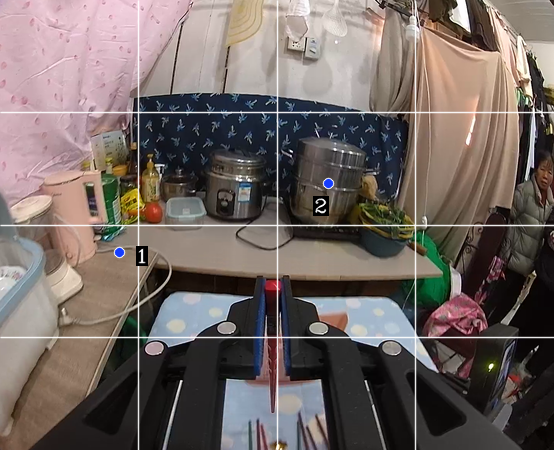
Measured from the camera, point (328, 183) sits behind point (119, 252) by 8.8 inches.
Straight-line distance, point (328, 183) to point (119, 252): 28.7 inches.
